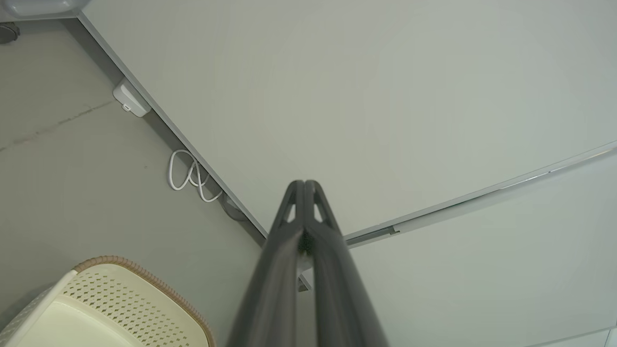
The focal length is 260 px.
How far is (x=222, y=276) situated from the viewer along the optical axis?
0.78m

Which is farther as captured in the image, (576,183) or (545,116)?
(576,183)

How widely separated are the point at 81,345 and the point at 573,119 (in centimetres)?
120.4

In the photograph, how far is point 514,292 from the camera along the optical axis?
3.487 ft

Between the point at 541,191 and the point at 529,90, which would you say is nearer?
the point at 529,90

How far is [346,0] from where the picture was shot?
1.810 ft

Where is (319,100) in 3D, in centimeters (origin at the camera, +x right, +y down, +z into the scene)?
(2.9, -19.2, 67.4)

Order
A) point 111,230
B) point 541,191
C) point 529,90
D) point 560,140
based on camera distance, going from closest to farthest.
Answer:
point 111,230, point 529,90, point 560,140, point 541,191

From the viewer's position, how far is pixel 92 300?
42.8 centimetres

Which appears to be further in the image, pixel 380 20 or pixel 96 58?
pixel 96 58

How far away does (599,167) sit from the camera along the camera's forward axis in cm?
72.7

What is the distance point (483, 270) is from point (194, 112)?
3.860ft

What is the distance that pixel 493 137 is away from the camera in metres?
0.70

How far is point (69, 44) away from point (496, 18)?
1.01 meters

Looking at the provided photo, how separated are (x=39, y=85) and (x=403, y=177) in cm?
91.8

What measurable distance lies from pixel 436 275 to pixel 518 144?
23.33 inches

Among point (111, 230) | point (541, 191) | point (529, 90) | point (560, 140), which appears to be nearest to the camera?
point (111, 230)

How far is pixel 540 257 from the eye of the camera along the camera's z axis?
0.94 m

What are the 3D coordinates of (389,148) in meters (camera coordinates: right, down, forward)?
(0.234, -0.072, 0.739)

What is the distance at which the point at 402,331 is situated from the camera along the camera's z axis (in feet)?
4.17

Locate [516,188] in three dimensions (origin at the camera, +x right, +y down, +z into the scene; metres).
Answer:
(0.653, 0.048, 0.788)

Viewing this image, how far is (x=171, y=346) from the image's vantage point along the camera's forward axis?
477 millimetres

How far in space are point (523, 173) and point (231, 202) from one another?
0.95 meters
